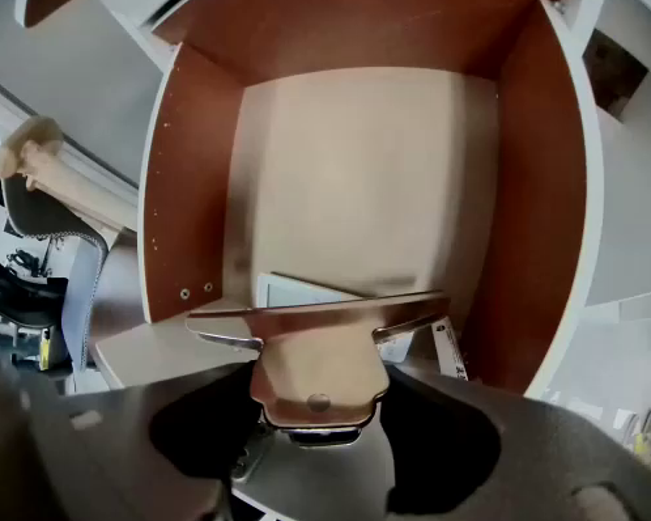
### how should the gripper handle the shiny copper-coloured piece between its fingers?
hold it firmly but gently so the shiny surface doesn't get scratched or slip.

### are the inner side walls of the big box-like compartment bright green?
no, they're a reddish brown.

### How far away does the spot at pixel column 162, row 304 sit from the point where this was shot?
16.5 centimeters

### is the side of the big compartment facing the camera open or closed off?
open

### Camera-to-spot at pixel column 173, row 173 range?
14.9 centimeters

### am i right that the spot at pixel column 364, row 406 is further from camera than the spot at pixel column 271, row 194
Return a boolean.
false

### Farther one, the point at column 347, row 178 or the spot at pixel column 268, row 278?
the spot at pixel column 268, row 278

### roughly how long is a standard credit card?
it's about 8.6 centimetres long.

